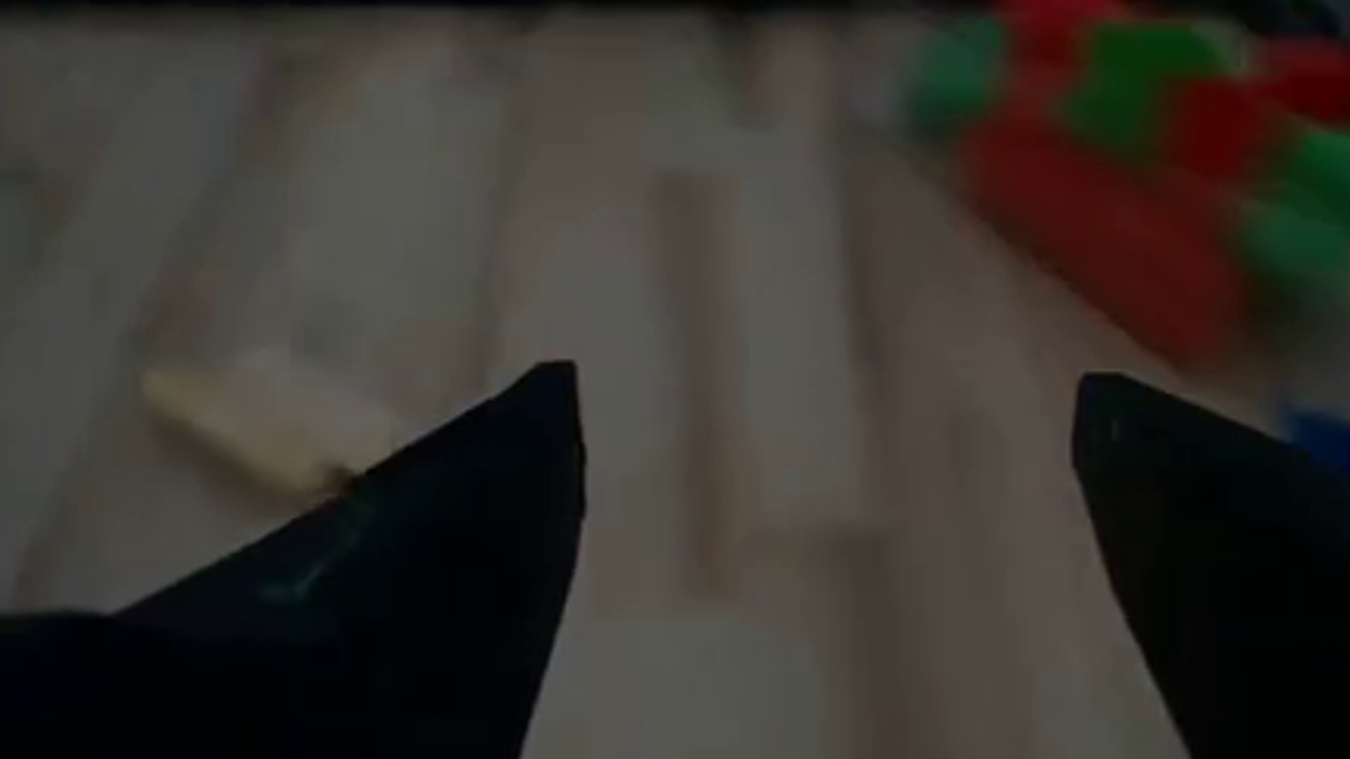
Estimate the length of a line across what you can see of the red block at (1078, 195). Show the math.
Real size ≈ 12.9 cm
Opposite edges: (988, 122), (1240, 327)
Apparent size = sqrt((1240 - 988)^2 + (327 - 122)^2) = 325 px
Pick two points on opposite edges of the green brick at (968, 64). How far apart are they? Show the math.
Real size ≈ 6.3 cm
Opposite edges: (909, 124), (1004, 29)
Apparent size = sqrt((1004 - 909)^2 + (124 - 29)^2) = 134 px
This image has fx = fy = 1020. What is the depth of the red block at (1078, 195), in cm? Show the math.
Distance = focal length * real size / apparent size = 1020 * 12.9 / 325 = 40.5 cm
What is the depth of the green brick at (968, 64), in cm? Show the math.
Distance = focal length * real size / apparent size = 1020 * 6.3 / 134 = 48.0 cm
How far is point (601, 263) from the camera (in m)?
0.41
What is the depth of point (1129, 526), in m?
0.09
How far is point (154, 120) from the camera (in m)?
0.46
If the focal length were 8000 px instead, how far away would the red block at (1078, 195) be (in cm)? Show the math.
Distance = focal length * real size / apparent size = 8000 * 12.9 / 325 = 317.5 cm
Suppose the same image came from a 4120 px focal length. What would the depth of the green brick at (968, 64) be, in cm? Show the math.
Distance = focal length * real size / apparent size = 4120 * 6.3 / 134 = 193.7 cm
